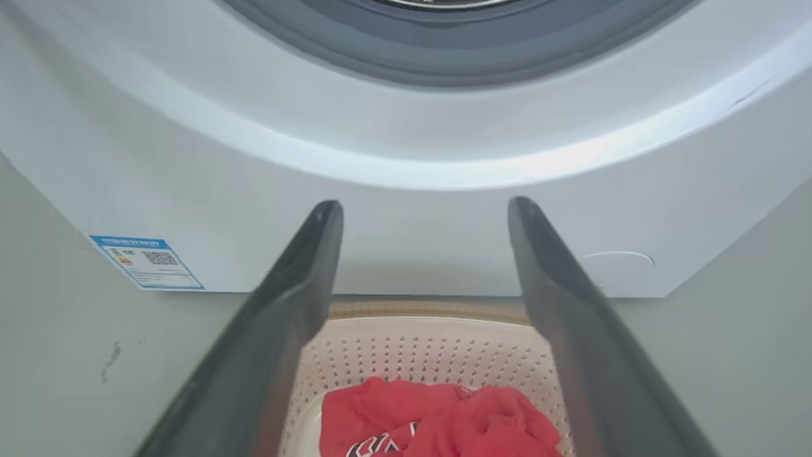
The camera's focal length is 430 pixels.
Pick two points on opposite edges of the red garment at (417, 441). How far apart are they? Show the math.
Physical size ≈ 20.8 cm
Edge pixels: (320, 441), (558, 441)
Apparent size = 558 - 320 = 238 px
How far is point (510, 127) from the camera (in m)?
0.307
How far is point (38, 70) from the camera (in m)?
0.238
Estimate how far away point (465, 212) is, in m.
0.353
